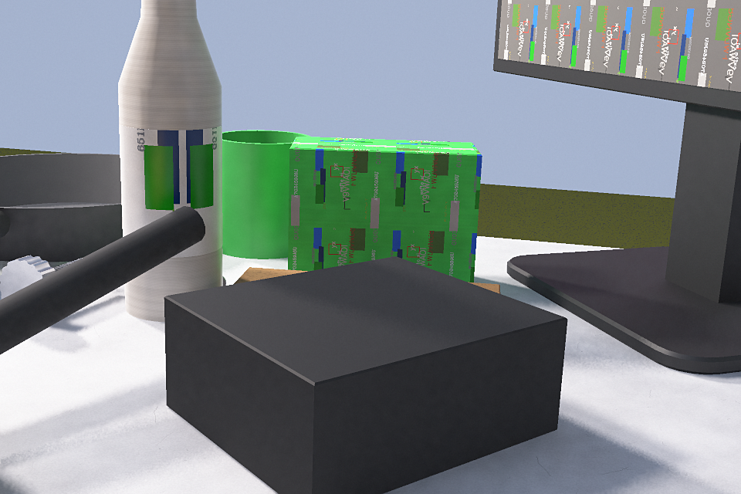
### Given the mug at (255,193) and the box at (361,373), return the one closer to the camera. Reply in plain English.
The box, it seems.

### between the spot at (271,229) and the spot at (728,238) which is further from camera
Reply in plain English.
The spot at (271,229) is the more distant one.

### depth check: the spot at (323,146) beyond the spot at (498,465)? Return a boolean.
true

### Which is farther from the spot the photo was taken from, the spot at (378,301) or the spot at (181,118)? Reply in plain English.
It would be the spot at (181,118).

